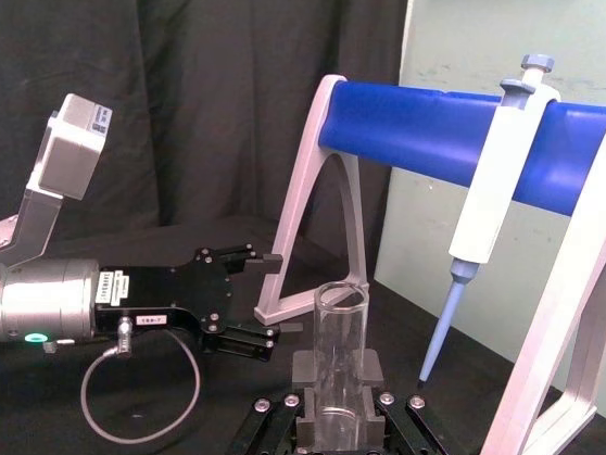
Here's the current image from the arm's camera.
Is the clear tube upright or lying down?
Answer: The clear tube is upright.
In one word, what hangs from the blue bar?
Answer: Pipette
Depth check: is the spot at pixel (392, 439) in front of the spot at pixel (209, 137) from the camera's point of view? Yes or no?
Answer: yes
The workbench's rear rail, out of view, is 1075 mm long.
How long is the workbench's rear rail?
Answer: The workbench's rear rail is 1075 mm long.
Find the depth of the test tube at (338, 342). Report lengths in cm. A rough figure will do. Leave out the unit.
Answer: 14
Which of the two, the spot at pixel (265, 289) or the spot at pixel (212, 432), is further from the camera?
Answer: spot at pixel (265, 289)
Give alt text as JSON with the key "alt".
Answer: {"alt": "A gripper holds a clear glass tube beside a pipette hanging on a stand, with another robot arm at the left."}
